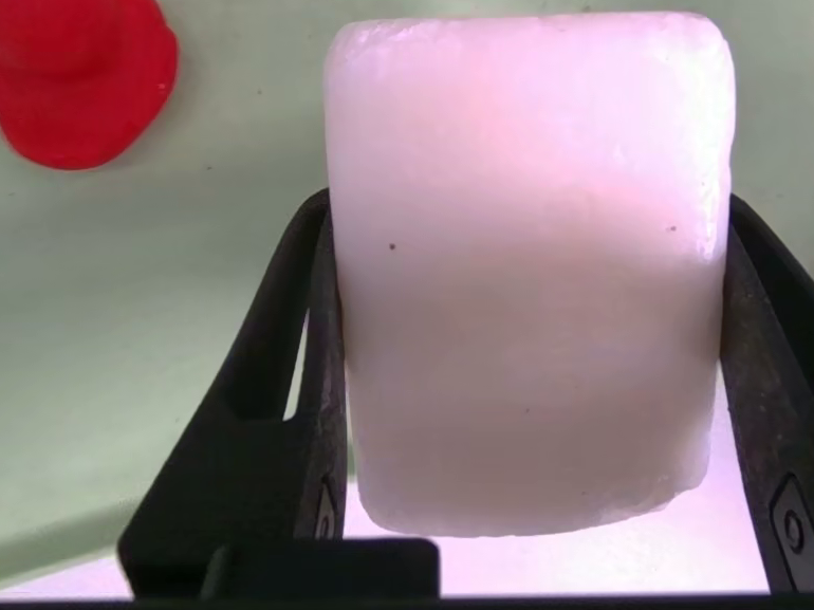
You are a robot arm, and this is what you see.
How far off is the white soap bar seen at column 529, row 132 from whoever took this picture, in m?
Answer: around 0.095 m
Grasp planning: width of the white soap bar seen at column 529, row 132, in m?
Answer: around 0.057 m
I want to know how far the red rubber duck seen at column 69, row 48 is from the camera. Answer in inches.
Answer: around 5.5 in
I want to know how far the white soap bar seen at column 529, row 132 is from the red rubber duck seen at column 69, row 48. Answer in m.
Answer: around 0.103 m
